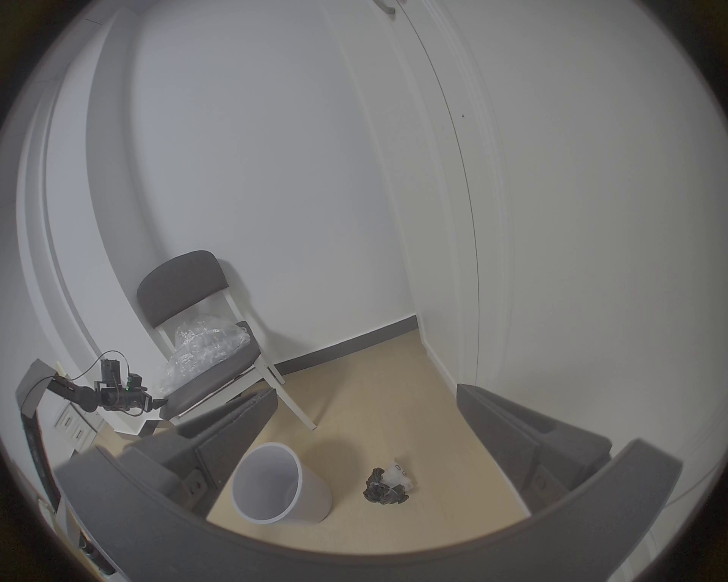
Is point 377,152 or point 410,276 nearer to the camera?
point 377,152

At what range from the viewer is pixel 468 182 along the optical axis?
0.220 m

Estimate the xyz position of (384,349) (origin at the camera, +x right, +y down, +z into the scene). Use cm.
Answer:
(10.5, 29.9, 101.1)

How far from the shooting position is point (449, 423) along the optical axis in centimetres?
57.2

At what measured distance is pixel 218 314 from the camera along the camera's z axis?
0.829m

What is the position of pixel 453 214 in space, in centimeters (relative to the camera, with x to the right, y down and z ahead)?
(14.3, -12.5, 28.8)

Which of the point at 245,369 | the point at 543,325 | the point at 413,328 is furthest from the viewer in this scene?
the point at 413,328

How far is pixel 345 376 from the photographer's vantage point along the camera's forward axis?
917 millimetres

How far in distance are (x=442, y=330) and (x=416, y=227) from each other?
0.964 ft

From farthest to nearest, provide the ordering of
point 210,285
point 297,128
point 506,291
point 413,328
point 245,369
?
1. point 413,328
2. point 210,285
3. point 297,128
4. point 245,369
5. point 506,291

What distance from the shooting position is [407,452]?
52.8cm

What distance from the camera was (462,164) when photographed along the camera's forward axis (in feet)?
0.705

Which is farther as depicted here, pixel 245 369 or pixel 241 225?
pixel 241 225

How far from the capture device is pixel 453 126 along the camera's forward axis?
0.629ft

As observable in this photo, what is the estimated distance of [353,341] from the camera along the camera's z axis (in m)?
1.026

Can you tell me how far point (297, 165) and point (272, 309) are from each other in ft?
2.105

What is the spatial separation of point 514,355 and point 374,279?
0.709 m

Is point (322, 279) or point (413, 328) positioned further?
point (413, 328)

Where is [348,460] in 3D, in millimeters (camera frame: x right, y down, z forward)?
(-55, 582, 548)

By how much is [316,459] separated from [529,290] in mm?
814

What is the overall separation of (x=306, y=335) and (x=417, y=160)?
891mm

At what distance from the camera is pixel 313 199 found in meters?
0.732

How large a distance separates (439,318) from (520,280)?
34.0 cm
